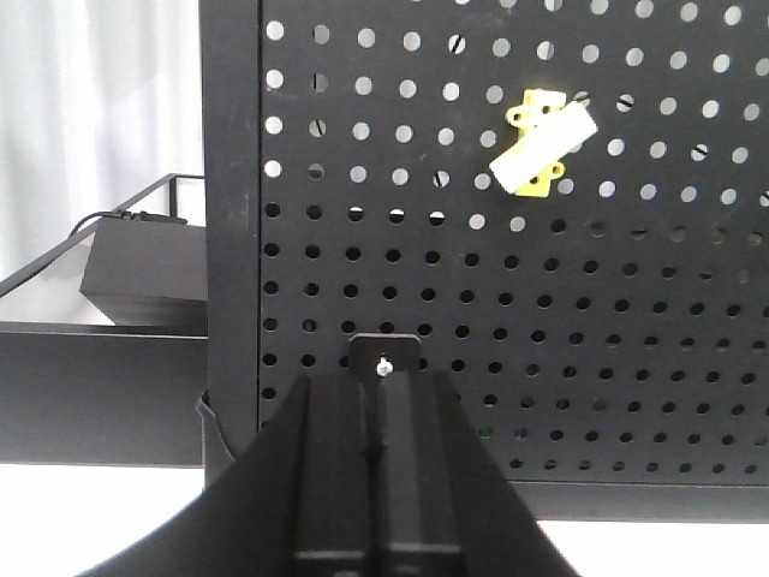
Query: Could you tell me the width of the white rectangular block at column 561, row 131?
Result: Roughly 13 mm.
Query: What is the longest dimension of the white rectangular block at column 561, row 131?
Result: Roughly 37 mm.
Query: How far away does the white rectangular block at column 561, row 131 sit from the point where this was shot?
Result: Roughly 203 mm.
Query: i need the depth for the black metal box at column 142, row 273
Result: Roughly 283 mm.
